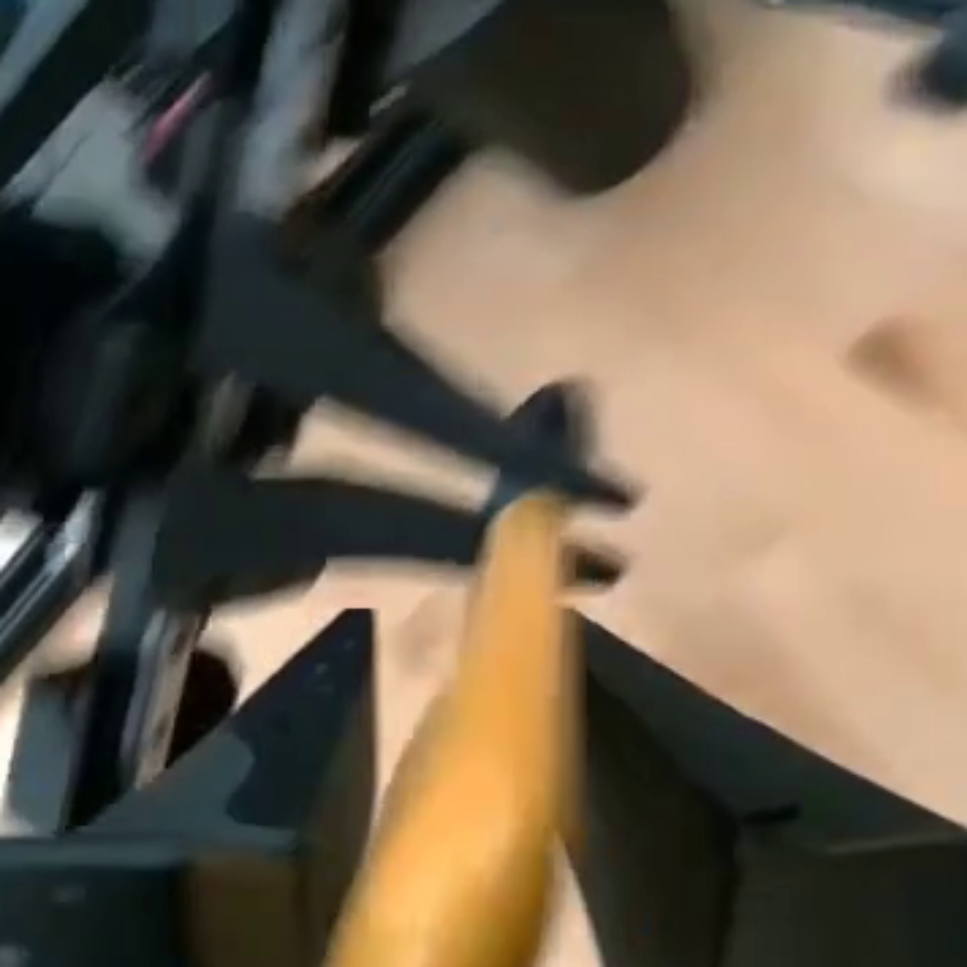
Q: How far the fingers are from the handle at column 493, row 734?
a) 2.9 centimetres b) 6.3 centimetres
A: a
